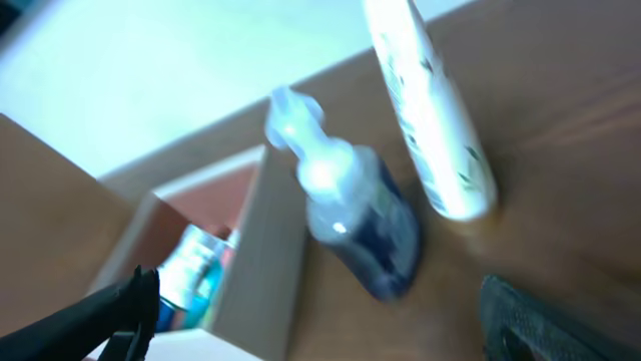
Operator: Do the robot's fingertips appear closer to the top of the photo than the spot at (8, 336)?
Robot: Yes.
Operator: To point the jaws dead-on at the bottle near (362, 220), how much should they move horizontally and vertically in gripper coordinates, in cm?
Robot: The gripper should go 2.7 cm to the right and 3.7 cm down.
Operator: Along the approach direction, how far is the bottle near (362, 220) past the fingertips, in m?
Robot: The bottle near (362, 220) is 0.104 m ahead.
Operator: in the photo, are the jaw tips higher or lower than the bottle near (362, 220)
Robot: The jaw tips are lower in the photo.
